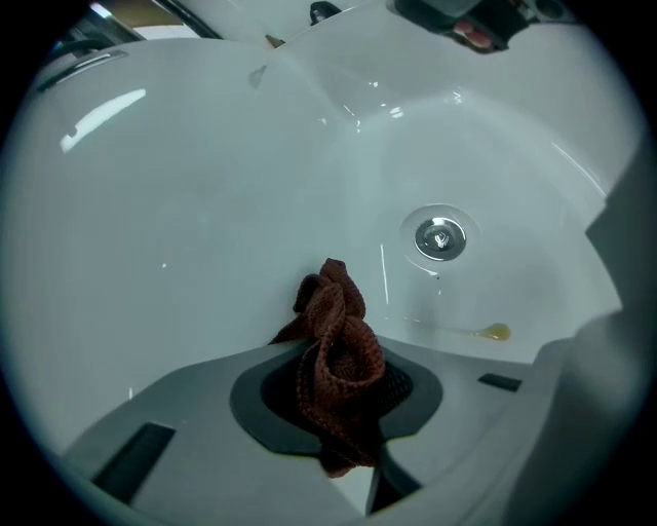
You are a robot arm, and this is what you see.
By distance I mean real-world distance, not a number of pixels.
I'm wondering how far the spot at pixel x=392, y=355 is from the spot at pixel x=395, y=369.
0.9 cm
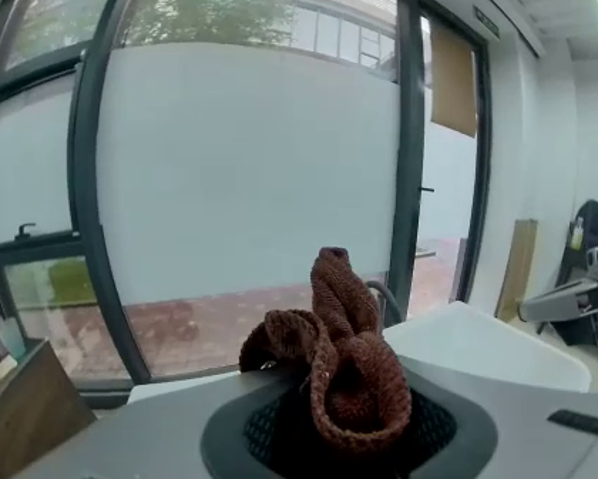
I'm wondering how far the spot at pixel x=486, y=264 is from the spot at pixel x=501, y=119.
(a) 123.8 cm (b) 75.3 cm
(a)
